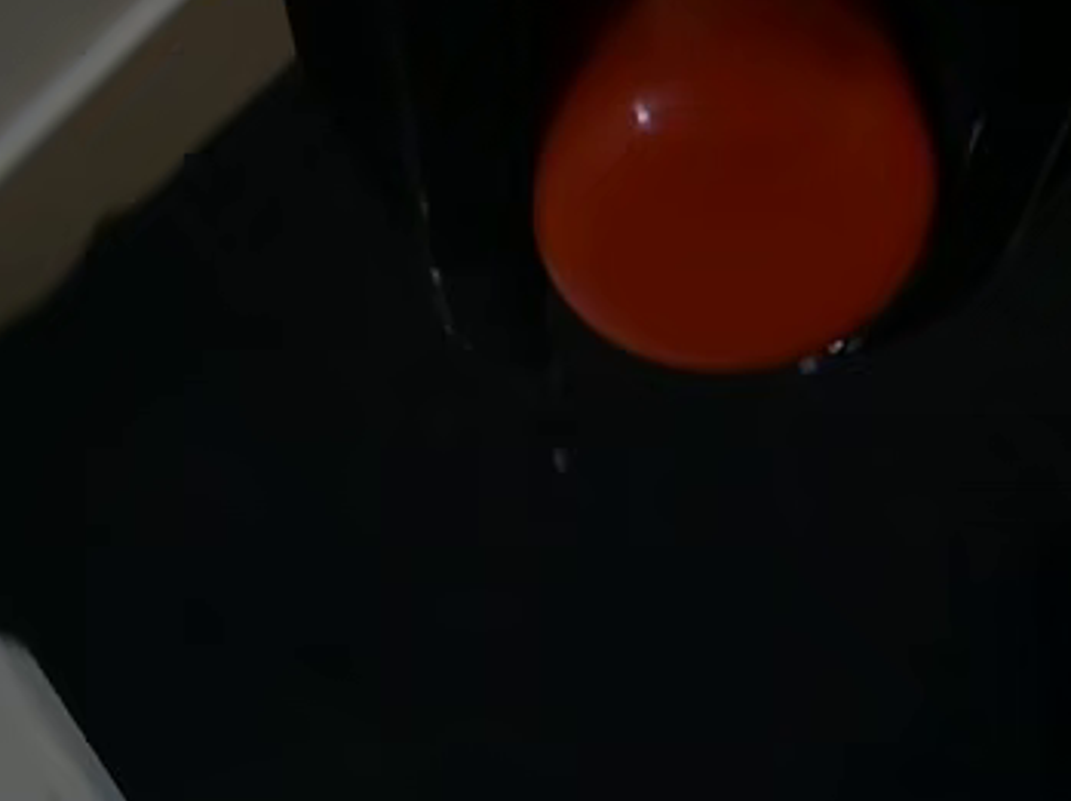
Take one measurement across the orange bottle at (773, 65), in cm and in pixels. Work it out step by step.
Real span: about 1.9 cm
Edge pixels: (563, 65), (903, 65)
Apparent span = 903 - 563 = 340 px
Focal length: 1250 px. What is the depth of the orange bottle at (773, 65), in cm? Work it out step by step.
Depth = focal length * real span / apparent span = 1250 * 1.9 / 340 = 7.0 cm
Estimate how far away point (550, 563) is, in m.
0.353
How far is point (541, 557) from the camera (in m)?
0.354
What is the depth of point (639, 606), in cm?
34.6
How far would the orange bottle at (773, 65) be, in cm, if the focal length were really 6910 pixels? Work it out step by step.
Depth = focal length * real span / apparent span = 6910 * 1.9 / 340 = 38.6 cm
